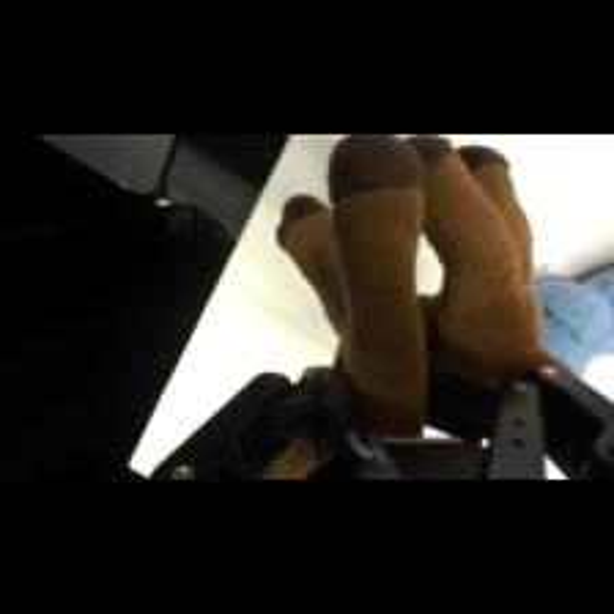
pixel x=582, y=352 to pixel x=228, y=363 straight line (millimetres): 317
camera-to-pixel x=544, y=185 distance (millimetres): 255
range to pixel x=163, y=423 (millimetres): 425
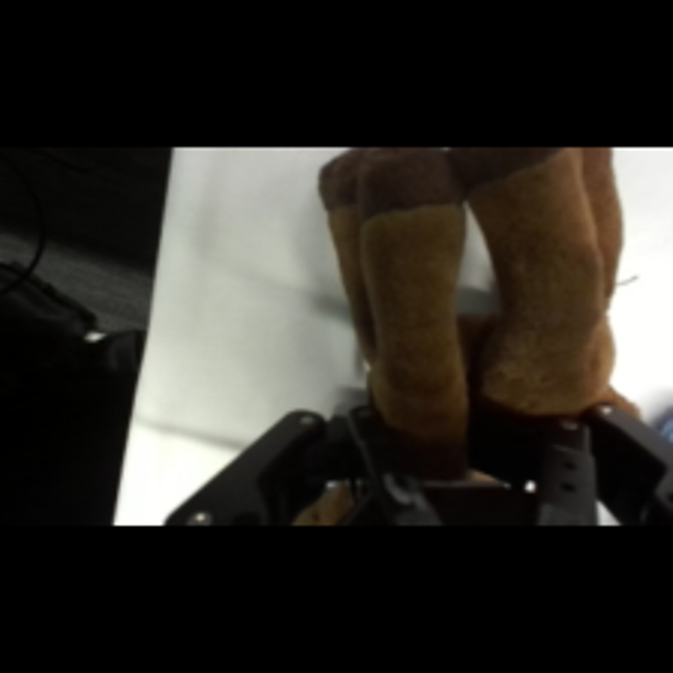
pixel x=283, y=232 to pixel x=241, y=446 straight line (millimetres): 99
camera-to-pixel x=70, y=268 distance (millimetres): 959
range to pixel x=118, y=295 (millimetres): 978
